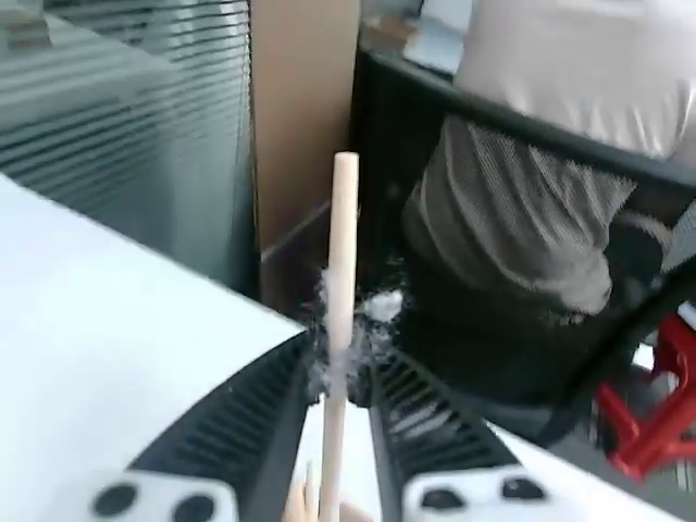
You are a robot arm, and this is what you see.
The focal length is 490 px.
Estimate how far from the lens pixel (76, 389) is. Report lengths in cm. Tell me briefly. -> The estimated depth of pixel (76, 389) from the camera is 41.5 cm.
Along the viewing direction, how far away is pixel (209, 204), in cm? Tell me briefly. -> The camera sees pixel (209, 204) at a depth of 122.8 cm.
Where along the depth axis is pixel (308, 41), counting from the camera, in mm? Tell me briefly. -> Looking through the camera, pixel (308, 41) is about 1204 mm away.
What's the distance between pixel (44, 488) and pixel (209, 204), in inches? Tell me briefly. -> The actual distance between pixel (44, 488) and pixel (209, 204) is close to 37.2 in.
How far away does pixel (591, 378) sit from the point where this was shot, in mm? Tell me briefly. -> The camera is separated from pixel (591, 378) by 749 mm.
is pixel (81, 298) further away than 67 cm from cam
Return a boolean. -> False
